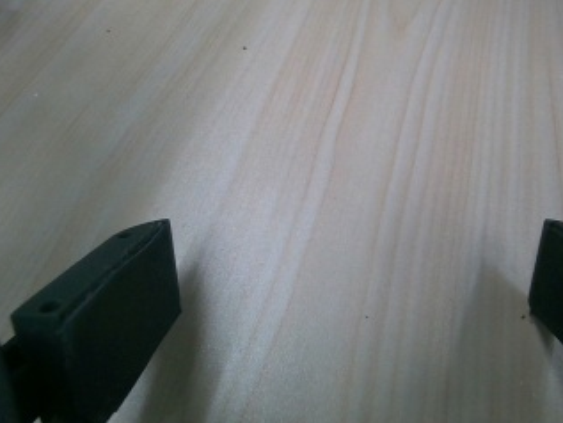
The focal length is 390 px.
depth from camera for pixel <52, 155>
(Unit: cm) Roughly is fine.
Close to 12 cm.
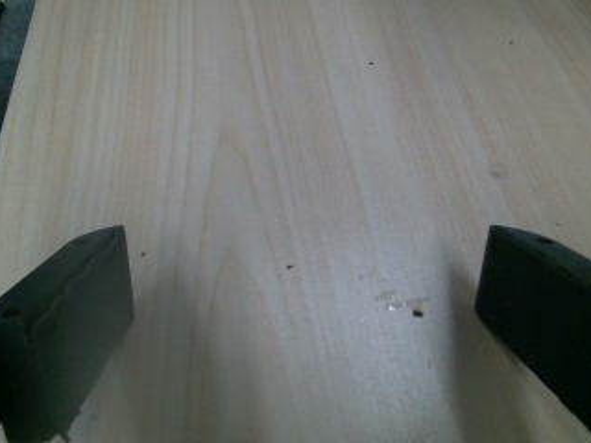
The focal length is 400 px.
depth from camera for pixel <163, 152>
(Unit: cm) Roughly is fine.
Close to 12 cm.
